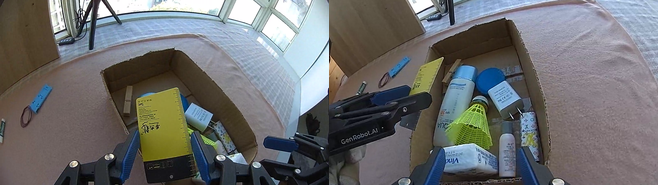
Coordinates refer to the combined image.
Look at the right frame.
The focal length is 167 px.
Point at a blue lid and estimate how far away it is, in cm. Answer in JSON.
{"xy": [489, 80], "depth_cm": 26.9}
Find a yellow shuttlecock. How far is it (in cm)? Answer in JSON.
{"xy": [473, 125], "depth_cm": 19.5}
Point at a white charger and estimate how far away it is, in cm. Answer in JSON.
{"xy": [505, 96], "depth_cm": 23.1}
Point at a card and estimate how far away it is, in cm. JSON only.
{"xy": [427, 77], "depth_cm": 20.3}
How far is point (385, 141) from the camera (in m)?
0.321
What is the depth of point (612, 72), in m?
0.213
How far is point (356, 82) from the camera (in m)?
0.567
